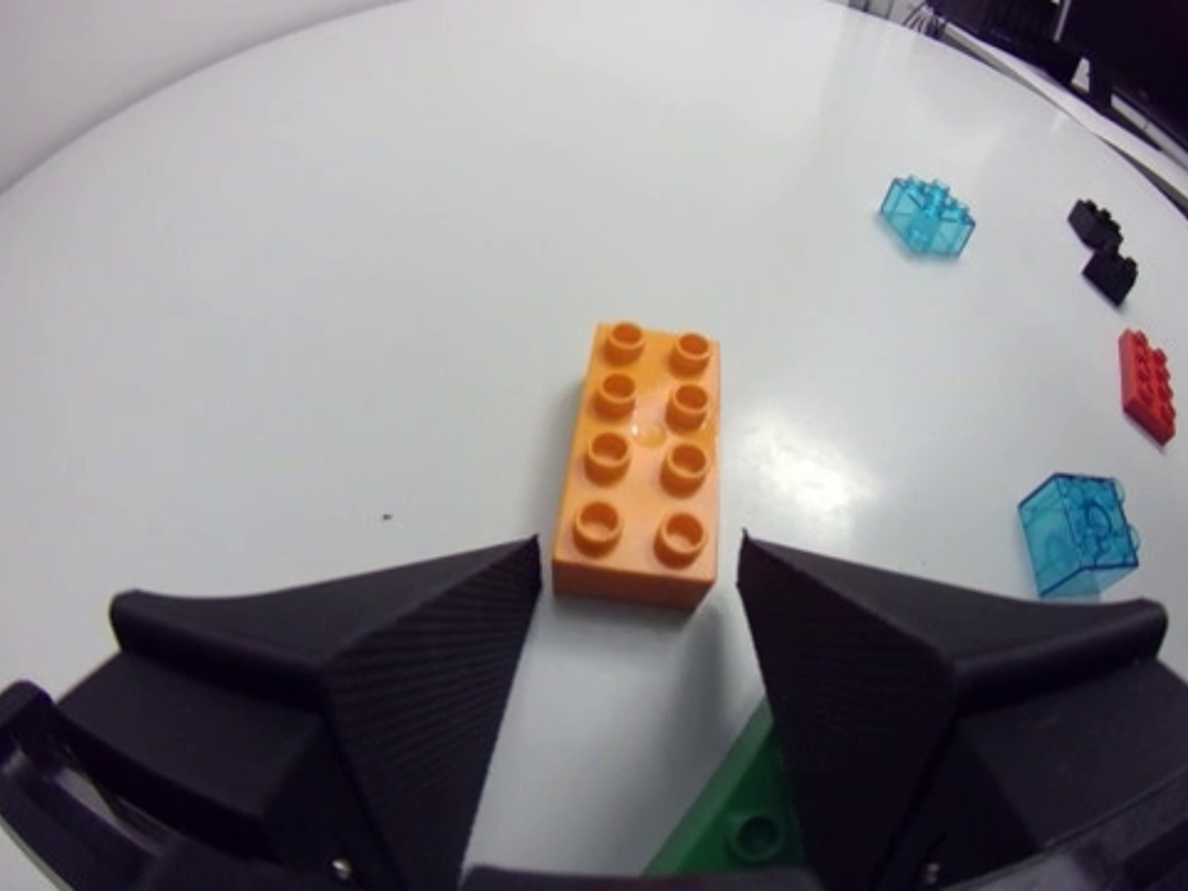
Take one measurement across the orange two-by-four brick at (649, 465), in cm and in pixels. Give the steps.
Real size ≈ 3.1 cm
Edge pixels: (569, 455), (719, 475)
Size in the image = √((719 - 569)² + (475 - 455)²) = 151 px
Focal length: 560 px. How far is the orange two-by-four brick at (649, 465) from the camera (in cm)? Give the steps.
Distance = focal length · real size / size in the image = 560 · 3.1 / 151 = 11.5 cm
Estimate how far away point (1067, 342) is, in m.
0.20
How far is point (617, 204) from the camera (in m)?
0.21
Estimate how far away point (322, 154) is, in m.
0.22
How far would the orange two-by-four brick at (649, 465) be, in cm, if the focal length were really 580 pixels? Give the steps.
Distance = focal length · real size / size in the image = 580 · 3.1 / 151 = 11.9 cm
